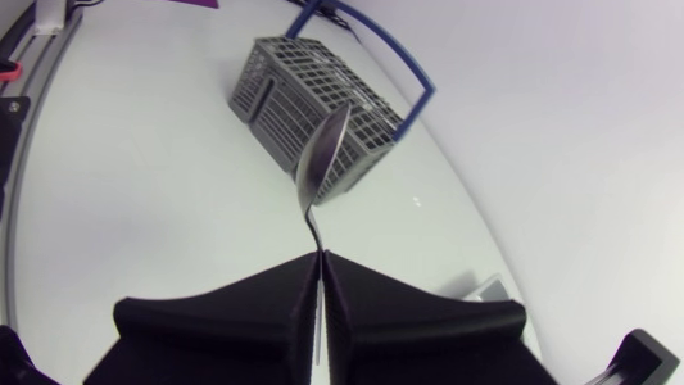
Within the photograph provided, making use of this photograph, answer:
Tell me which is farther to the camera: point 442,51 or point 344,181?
point 442,51

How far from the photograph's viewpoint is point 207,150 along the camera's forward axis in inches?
13.43

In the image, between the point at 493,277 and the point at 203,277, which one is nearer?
the point at 203,277

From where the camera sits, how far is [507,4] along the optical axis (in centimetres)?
58.6

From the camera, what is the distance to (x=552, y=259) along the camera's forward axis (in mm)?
571

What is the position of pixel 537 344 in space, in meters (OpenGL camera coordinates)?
(0.493, -0.383, -0.536)

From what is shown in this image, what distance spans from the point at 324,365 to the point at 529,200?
2.031 ft

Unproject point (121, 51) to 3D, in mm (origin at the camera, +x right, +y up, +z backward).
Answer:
(-357, 228, -333)

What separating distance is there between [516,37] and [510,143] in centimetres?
28.8

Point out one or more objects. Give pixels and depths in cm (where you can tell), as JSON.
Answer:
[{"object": "spoon", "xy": [321, 171]}, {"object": "cutlery basket", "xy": [298, 87], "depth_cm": 32.7}]

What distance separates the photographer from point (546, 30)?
1.714 feet

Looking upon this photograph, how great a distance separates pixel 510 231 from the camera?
661mm

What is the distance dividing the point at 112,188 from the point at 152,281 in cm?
11.1

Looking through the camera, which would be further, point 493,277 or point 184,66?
point 493,277

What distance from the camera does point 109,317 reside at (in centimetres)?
17.5

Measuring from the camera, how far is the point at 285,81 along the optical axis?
336 mm

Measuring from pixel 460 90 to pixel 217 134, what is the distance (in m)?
0.664

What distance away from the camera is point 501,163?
674 millimetres
